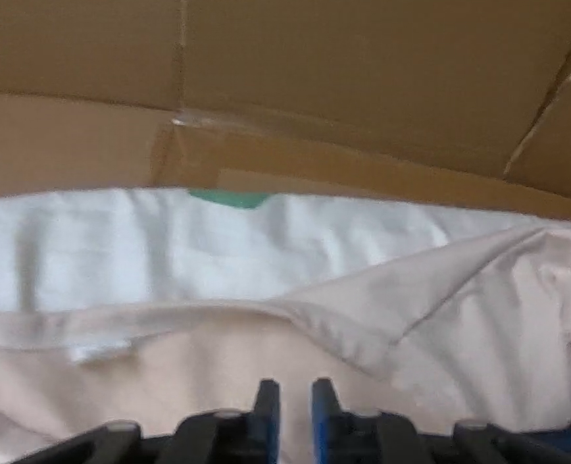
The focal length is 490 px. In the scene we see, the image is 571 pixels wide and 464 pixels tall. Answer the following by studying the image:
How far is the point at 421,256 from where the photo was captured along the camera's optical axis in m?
0.211

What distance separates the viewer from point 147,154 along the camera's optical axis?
0.264m

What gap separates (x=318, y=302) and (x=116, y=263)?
87mm

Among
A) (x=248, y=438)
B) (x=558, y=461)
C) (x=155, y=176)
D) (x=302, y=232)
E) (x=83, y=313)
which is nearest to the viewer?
(x=558, y=461)

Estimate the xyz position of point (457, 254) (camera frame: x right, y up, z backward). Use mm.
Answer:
(80, -10, -213)

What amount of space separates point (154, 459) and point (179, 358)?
98 millimetres

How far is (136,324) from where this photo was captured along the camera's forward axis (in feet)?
0.595

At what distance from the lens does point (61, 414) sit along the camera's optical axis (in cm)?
15.3

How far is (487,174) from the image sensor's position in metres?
0.300

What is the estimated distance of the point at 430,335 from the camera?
192 mm

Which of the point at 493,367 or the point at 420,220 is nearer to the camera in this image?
the point at 493,367

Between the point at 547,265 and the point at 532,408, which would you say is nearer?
the point at 532,408

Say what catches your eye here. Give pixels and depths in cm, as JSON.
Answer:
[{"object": "tall brown cardboard wall", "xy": [297, 9], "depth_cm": 24.2}, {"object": "beige T-shirt", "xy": [179, 392], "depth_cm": 17.0}]

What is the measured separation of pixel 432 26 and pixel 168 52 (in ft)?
0.511

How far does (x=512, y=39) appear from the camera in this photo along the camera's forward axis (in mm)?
225

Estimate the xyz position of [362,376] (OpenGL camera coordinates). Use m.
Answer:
(0.029, -0.055, -0.176)

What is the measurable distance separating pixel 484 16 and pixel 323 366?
0.631ft

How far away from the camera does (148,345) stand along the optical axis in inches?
7.01
